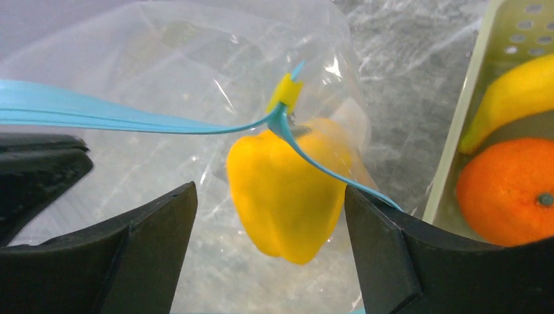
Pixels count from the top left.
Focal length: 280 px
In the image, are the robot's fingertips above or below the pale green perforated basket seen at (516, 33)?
below
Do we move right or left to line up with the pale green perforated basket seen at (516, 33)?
right
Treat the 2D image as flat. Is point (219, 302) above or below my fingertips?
below
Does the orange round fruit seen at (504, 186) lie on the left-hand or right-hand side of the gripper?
right
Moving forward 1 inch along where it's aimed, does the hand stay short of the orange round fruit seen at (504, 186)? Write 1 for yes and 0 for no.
0
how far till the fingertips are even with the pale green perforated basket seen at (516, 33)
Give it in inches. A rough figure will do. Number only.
4
